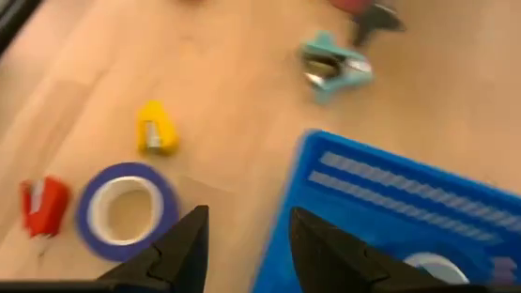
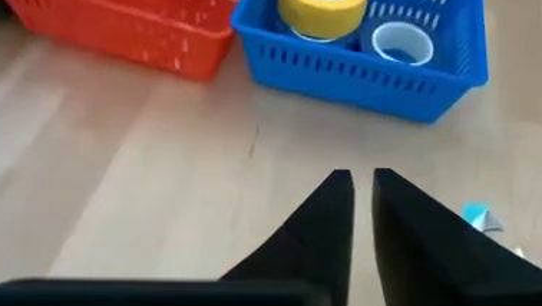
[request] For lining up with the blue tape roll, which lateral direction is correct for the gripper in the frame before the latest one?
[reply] left
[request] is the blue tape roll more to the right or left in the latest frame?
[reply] right
